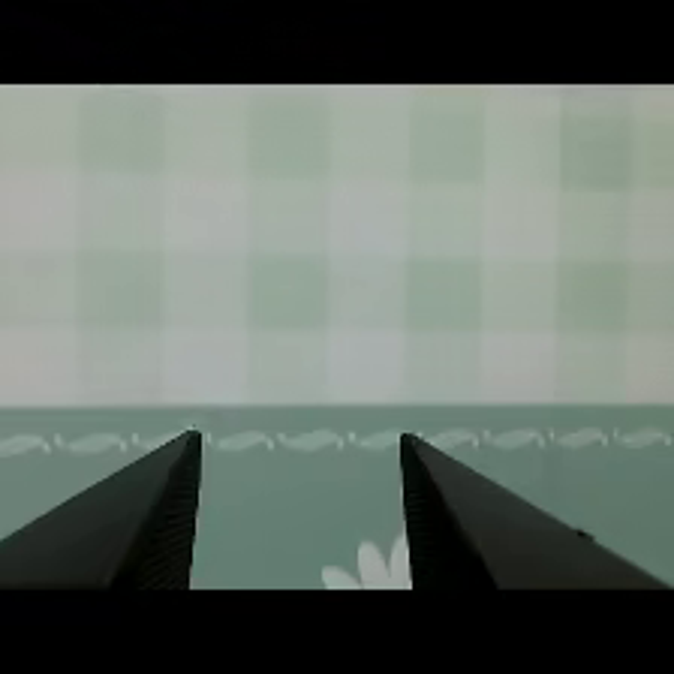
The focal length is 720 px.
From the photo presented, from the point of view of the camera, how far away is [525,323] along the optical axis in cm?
36.7

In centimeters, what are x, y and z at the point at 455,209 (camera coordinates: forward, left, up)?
(36.1, -7.1, 7.0)

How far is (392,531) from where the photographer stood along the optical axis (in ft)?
1.191

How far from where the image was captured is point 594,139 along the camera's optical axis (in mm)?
370

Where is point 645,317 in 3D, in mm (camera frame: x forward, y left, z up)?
(376, -172, 16)

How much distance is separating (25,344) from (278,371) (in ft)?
0.389

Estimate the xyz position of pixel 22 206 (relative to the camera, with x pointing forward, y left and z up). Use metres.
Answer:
(0.335, 0.135, 0.066)

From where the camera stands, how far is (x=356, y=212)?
0.355 metres

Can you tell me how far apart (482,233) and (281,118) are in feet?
0.376

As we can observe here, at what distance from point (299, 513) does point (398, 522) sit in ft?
0.166

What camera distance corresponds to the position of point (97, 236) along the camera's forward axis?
33.9 cm

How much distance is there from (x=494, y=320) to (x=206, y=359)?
146 mm

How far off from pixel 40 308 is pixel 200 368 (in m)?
0.079

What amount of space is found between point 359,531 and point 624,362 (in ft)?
0.533

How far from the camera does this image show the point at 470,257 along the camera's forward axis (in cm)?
36.3

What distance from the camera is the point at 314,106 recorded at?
13.81 inches

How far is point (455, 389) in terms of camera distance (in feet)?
1.195

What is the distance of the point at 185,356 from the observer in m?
0.346
